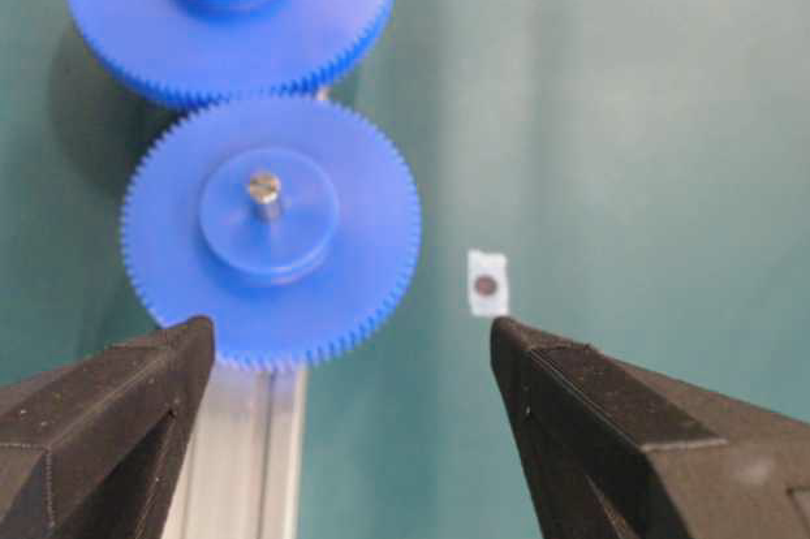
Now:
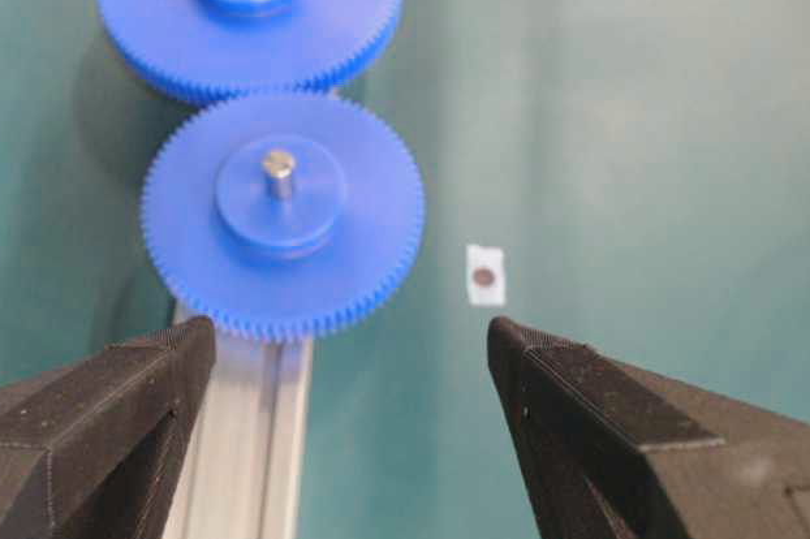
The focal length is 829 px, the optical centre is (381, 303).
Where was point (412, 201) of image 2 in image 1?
[408, 216]
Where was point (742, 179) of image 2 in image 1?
[758, 172]
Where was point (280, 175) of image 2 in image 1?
[266, 200]
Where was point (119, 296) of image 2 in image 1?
[102, 316]
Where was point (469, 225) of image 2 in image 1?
[470, 227]
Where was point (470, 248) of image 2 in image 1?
[471, 253]
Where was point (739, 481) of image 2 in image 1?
on the gripper
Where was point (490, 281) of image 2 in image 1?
[492, 290]
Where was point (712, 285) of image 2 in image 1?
[726, 291]
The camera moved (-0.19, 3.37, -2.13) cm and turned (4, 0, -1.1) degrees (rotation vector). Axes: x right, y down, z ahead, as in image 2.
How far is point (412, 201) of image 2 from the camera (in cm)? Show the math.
In image 1: (408, 216)
Lens distortion: small
With the camera's turn undone = (408, 216) rotated by (-4, 0, 1.1) degrees = (409, 275)
Parallax in y = 275 - 201 = 74 px
Pixels from centre = 275 - 303 = -28 px
Depth = (focal length × move down - pixels from centre × move ahead) / parallax = (829 × 3.37 - (-28) × (-2.13)) / 74 = (2793.73 - 59.64) / 74 = 2734.09 / 74 = 36.9 cm
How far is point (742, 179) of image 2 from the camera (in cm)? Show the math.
In image 1: (758, 172)
Lens distortion: small
With the camera's turn undone = (758, 172) rotated by (-4, 0, 1.1) degrees = (757, 238)
Parallax in y = 238 - 179 = 59 px
Pixels from centre = 238 - 303 = -65 px
Depth = (focal length × move down - pixels from centre × move ahead) / parallax = (829 × 3.37 - (-65) × (-2.13)) / 59 = (2793.73 - 138.45) / 59 = 2655.28 / 59 = 45.0 cm
